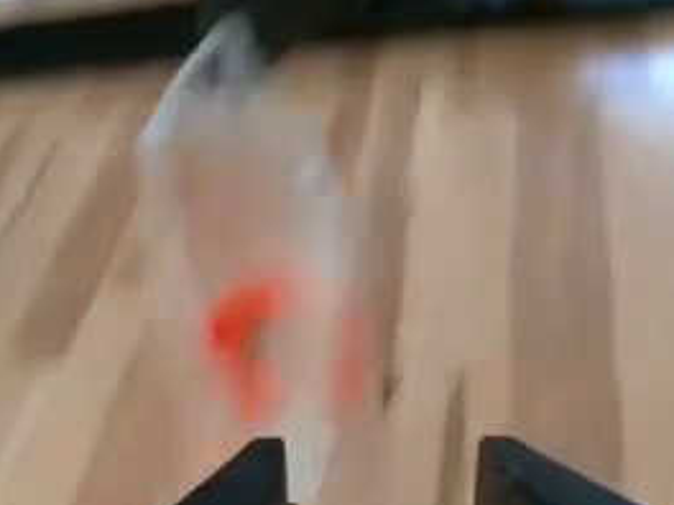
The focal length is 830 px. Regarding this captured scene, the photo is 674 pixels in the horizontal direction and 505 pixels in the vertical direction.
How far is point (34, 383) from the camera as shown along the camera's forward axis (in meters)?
0.40

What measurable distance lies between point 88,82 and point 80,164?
0.344ft

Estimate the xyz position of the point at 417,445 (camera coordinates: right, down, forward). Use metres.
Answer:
(0.032, 0.079, 0.335)

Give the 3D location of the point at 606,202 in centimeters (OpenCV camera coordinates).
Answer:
(13.2, -2.3, 41.9)

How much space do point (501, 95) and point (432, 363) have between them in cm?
20.2

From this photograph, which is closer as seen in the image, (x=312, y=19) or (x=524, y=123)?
(x=312, y=19)

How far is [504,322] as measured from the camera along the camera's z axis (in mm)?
374

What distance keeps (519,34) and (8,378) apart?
0.37 m

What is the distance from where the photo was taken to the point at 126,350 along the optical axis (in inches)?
15.98

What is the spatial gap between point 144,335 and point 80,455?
0.07 meters

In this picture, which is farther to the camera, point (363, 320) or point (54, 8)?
point (54, 8)

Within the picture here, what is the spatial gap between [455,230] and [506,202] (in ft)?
0.10

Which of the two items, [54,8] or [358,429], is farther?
[54,8]

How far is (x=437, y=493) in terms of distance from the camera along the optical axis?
0.32 m

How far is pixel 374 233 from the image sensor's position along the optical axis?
436 millimetres

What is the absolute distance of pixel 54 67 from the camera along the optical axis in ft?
2.06

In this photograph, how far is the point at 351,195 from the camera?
46.1 cm

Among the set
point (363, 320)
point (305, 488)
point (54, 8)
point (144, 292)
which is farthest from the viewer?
point (54, 8)

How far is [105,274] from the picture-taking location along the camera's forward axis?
0.45 m

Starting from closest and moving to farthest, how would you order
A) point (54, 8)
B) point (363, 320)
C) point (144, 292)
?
point (363, 320), point (144, 292), point (54, 8)

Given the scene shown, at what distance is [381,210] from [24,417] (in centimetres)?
21.1

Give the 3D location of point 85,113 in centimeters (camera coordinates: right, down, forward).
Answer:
(-17.8, -9.7, 58.4)

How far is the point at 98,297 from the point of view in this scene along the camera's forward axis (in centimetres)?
44.0
